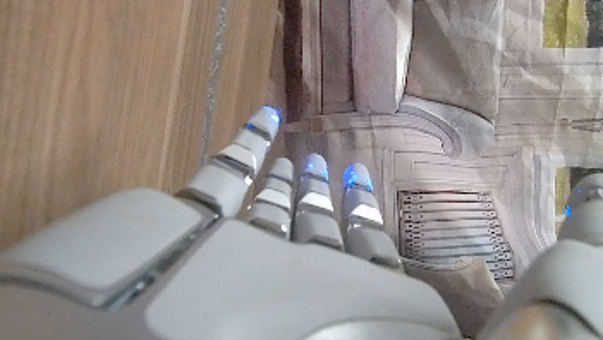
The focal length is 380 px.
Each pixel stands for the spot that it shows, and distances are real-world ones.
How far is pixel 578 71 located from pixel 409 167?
1.013 feet

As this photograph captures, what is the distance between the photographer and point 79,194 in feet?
0.738

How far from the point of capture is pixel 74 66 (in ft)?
0.676

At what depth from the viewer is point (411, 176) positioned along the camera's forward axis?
0.571m

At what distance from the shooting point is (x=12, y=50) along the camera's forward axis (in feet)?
0.563

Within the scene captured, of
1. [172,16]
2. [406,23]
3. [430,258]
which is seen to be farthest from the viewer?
[406,23]

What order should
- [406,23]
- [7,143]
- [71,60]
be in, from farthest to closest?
1. [406,23]
2. [71,60]
3. [7,143]

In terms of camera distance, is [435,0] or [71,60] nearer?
[71,60]

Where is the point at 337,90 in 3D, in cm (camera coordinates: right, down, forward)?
(6.2, -11.7, 59.6)

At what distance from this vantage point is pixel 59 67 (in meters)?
0.197

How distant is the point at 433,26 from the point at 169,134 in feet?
1.563

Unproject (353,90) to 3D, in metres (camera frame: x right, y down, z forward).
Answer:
(0.085, -0.116, 0.588)

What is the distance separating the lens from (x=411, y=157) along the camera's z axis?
1.884 feet

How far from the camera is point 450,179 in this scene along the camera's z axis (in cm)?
58.7

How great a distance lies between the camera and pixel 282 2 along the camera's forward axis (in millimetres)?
650

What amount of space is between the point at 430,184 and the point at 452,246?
0.309 ft

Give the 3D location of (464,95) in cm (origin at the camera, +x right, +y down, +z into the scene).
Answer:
(28.1, -11.8, 60.8)

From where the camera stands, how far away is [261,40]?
0.572 meters

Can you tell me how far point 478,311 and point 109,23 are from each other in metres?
0.603

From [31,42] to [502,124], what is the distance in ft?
2.037

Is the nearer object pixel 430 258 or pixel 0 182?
pixel 0 182

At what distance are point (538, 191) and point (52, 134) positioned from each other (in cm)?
66.8

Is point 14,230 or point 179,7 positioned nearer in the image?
point 14,230
